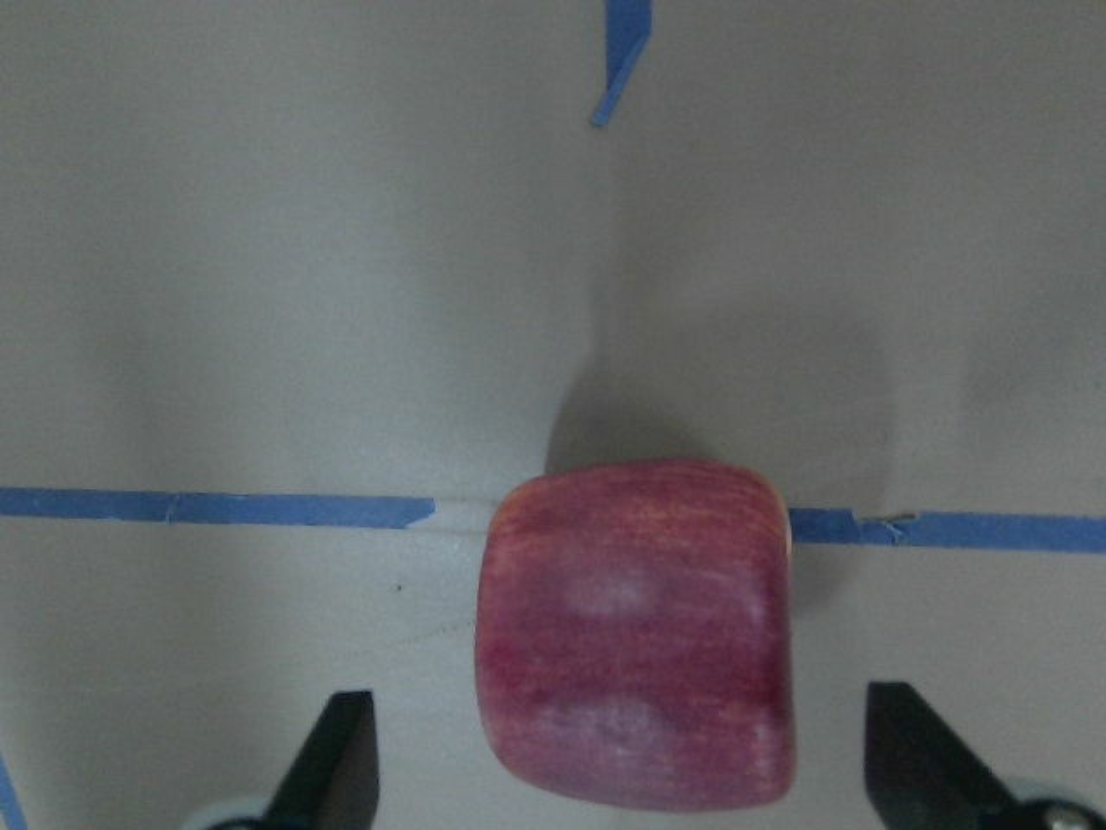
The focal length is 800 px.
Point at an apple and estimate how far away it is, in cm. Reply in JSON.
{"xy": [635, 640], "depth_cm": 15.0}
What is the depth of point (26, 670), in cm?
27.4
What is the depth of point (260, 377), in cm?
21.8
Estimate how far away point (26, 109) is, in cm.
20.4
